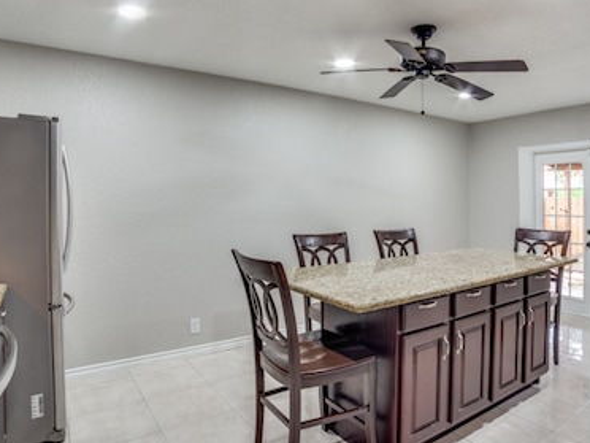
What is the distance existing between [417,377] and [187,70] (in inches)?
116

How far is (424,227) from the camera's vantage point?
17.5ft

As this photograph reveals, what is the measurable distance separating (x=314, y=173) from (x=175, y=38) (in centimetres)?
190

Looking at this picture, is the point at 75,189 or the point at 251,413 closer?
the point at 251,413

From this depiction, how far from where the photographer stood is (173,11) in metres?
2.53

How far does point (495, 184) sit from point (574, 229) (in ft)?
3.62

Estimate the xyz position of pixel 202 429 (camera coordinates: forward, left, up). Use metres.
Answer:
(2.58, 0.51, -1.18)

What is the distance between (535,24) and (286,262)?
2.82 metres

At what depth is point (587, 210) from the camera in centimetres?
452

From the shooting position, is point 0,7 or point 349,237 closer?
point 0,7

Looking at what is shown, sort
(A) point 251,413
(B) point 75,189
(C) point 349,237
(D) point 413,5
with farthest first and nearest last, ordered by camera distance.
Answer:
1. (C) point 349,237
2. (B) point 75,189
3. (A) point 251,413
4. (D) point 413,5

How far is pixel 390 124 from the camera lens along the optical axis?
16.3 ft

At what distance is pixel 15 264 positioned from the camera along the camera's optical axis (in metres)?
2.31

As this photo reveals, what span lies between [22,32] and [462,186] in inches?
198

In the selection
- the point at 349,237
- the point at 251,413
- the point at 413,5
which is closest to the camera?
the point at 413,5

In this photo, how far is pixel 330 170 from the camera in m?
4.46

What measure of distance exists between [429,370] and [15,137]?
7.88ft

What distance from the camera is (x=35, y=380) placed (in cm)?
237

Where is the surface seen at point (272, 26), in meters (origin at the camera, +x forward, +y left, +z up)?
(2.68, 0.13, 1.24)

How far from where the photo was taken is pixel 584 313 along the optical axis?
461 cm

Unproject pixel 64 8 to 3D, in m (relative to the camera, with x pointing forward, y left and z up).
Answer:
(2.52, 1.30, 1.22)

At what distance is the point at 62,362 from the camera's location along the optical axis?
8.01 ft
